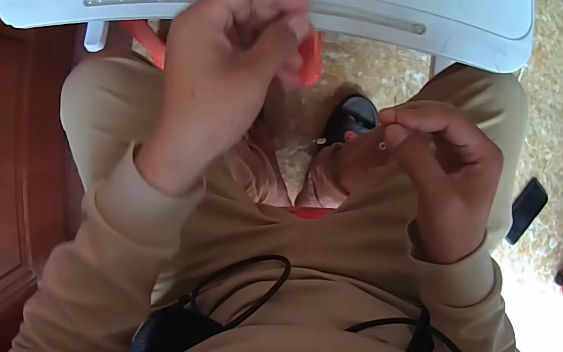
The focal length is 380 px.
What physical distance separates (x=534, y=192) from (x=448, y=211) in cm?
84.2

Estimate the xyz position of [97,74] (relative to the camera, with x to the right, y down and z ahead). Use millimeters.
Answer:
(-209, -123, 393)

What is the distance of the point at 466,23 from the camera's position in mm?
329

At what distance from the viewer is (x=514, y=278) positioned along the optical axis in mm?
874

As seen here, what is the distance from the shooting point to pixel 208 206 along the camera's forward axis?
0.428m

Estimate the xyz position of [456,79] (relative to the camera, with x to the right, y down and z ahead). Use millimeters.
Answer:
(215, -124, 427)

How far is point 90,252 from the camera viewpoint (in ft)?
0.742

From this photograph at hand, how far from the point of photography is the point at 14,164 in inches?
23.85

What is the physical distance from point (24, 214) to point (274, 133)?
0.574 meters

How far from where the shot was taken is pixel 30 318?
0.231m

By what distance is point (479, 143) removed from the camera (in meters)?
0.227

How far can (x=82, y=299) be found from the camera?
0.226 meters

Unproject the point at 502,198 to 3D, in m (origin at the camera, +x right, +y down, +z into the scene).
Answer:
(0.264, 0.020, 0.399)

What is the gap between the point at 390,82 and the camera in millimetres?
813

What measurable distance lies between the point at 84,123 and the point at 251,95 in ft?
0.919
